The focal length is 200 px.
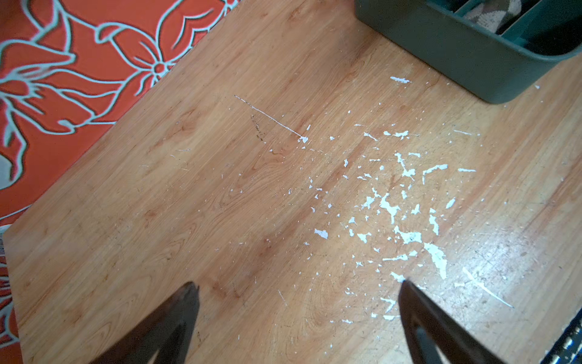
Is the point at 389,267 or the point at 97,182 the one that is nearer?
the point at 389,267

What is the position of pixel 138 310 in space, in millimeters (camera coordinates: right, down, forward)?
(-238, 191, 310)

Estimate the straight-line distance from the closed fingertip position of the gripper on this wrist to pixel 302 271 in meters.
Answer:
0.189

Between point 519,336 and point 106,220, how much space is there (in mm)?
604

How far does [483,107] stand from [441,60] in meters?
0.083

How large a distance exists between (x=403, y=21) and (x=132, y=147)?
0.532 m

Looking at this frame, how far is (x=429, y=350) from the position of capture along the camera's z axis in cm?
7.8

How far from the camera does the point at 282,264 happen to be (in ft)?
0.917

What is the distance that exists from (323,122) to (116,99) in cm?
46.8

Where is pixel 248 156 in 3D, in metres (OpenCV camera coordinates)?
(-0.079, -0.030, 0.345)

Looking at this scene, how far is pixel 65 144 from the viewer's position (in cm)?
43.9

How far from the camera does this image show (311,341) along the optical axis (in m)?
0.245

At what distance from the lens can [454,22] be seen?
24.3cm

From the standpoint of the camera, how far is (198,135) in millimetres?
387

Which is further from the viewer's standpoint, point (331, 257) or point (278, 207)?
point (278, 207)

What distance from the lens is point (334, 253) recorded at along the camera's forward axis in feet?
0.876

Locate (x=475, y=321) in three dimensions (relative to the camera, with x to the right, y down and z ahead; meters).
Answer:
(0.190, 0.143, 0.214)

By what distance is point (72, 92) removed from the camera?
40.0 centimetres

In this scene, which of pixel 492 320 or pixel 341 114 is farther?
pixel 341 114

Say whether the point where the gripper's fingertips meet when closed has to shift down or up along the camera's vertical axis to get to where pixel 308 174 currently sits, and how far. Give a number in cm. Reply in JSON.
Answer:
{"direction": "up", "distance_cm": 5.2}

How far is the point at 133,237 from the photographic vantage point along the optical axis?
0.351 m

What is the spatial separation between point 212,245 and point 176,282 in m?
0.073

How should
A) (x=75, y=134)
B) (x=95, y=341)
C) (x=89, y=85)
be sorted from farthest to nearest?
(x=75, y=134)
(x=89, y=85)
(x=95, y=341)

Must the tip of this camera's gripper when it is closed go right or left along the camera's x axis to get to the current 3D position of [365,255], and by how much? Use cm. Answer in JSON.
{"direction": "right", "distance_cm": 8.9}

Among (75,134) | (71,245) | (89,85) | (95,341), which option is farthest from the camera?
(75,134)

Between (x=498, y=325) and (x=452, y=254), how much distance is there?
0.070 metres

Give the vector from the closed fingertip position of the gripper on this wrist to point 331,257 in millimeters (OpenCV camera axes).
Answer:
(48, 49, 172)
